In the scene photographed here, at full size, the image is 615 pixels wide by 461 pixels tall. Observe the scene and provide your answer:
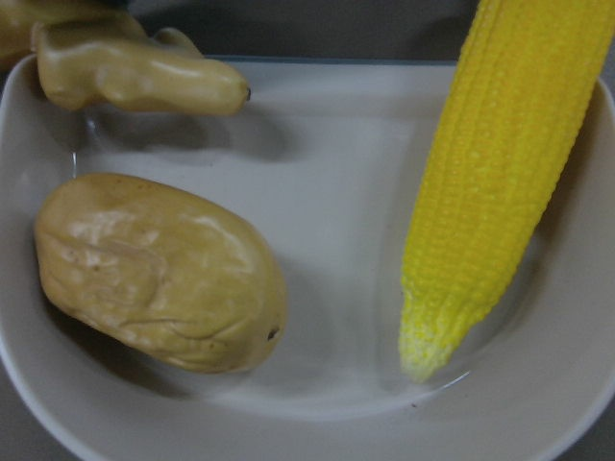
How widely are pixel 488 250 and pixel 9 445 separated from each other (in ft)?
0.653

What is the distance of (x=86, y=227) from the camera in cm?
13.4

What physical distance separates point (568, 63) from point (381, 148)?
2.99 inches

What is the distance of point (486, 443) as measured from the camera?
13.7 centimetres

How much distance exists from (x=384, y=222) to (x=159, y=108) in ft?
0.336

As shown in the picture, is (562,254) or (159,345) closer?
(159,345)

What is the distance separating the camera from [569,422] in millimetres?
129

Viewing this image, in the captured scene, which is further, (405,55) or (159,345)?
(405,55)

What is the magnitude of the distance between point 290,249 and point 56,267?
0.089 m

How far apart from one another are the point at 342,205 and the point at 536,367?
96mm

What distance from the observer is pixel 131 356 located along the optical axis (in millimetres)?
177

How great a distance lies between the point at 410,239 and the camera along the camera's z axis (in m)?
0.165

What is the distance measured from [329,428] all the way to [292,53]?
16.2 centimetres

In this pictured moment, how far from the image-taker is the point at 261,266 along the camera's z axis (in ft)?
0.458

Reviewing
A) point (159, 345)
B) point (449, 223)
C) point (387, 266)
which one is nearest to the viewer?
point (159, 345)

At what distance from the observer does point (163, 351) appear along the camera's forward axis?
132mm

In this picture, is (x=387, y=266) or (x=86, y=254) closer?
(x=86, y=254)

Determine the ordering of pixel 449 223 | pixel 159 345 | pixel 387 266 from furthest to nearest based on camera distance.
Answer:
pixel 387 266 > pixel 449 223 > pixel 159 345

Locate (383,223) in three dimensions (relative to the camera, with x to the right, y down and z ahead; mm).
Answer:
(33, -4, 196)

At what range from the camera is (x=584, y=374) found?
13.6 cm

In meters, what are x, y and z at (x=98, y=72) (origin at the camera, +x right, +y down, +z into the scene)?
(-0.076, -0.058, 0.162)

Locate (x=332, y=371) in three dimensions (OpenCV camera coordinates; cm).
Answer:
(1.0, 5.7, 18.6)

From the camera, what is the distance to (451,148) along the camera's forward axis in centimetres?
16.3
